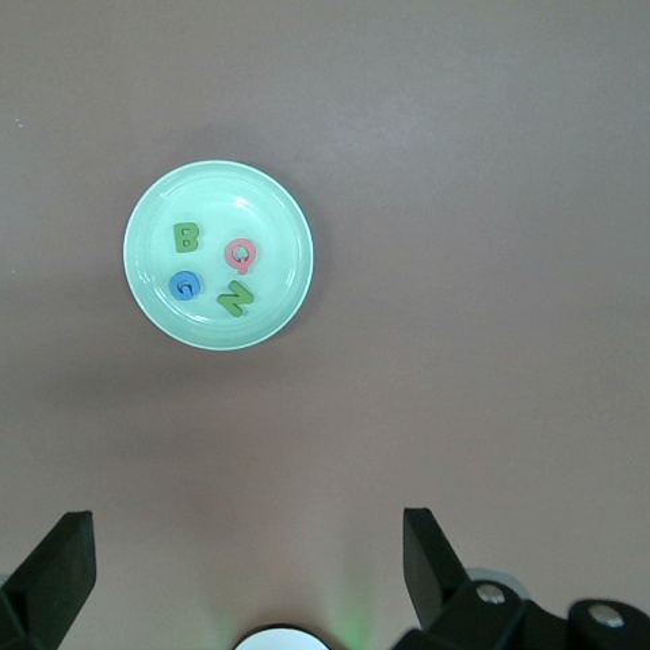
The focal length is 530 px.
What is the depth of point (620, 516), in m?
0.650
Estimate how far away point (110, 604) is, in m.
0.684
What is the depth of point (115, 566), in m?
0.669
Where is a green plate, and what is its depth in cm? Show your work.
Position in the image: (148, 291)
Edges: (123, 255), (313, 255)
Apparent size = 313 - 123 = 190 px
Physical size ≈ 19.8 cm
Depth = focal length * physical size / apparent size = 530 * 19.8 / 190 = 55.2 cm
